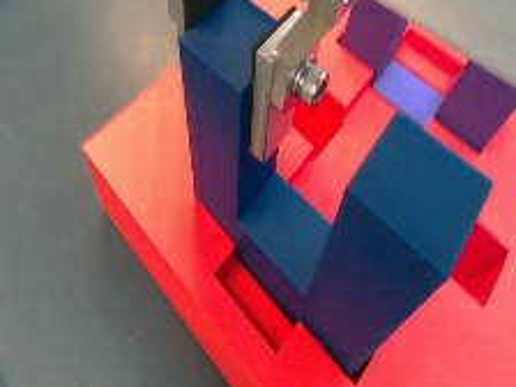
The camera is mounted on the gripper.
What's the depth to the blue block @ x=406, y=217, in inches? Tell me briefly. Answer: The blue block @ x=406, y=217 lies at roughly 4.1 in from the camera.
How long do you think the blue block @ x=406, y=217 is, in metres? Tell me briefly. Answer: In the real world, the longest dimension of the blue block @ x=406, y=217 is about 0.085 m.
